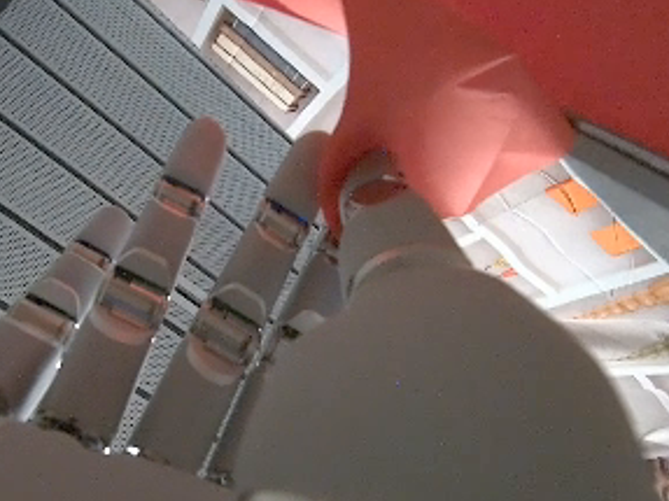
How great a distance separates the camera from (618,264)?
89.4 cm

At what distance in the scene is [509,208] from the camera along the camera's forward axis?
88.2cm

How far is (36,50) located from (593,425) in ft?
5.437

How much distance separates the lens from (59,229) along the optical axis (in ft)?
4.175

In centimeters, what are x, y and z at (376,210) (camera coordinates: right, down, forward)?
(0.7, -0.7, 11.0)

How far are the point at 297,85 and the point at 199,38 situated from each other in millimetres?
167

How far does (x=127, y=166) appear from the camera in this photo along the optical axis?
4.775 ft

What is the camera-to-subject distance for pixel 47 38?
140.5cm

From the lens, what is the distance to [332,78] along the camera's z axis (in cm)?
81.6

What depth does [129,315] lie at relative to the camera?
11.6cm

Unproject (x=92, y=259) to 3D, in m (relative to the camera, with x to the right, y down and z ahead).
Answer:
(-0.063, 0.002, 0.126)

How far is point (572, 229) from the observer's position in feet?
2.872

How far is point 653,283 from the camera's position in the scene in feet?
2.948

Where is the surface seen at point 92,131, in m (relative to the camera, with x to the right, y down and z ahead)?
(-0.690, -0.316, 1.415)

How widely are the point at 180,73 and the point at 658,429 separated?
4.849ft
